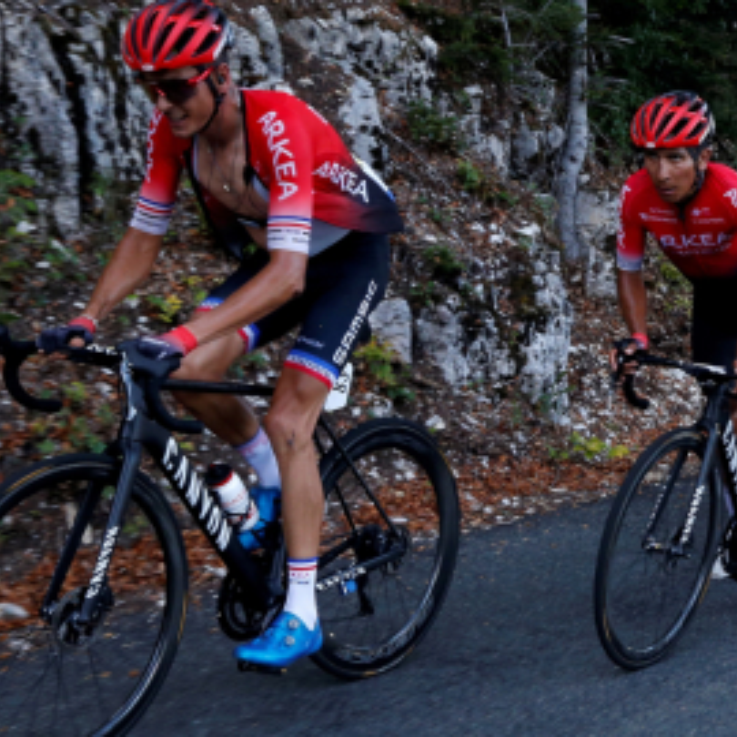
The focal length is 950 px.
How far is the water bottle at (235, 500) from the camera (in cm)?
332.4
